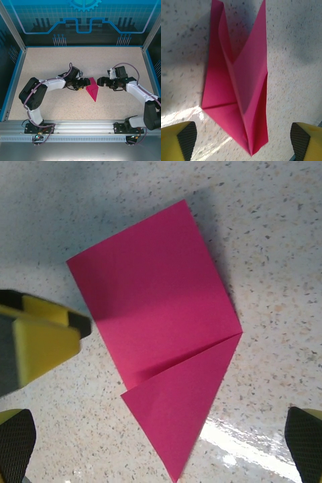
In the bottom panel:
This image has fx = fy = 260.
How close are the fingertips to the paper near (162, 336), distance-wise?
100mm.
